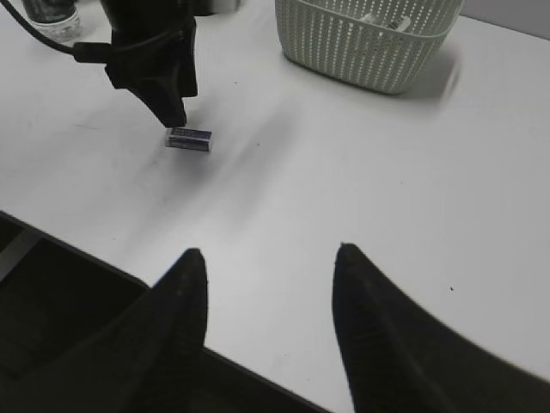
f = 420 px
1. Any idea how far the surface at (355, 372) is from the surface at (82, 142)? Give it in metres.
0.42
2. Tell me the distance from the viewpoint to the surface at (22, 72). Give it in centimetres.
51
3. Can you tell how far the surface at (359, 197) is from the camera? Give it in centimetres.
42
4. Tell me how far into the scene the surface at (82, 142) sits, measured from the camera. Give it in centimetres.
45
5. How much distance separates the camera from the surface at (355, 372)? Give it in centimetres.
10
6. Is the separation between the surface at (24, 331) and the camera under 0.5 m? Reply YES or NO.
NO
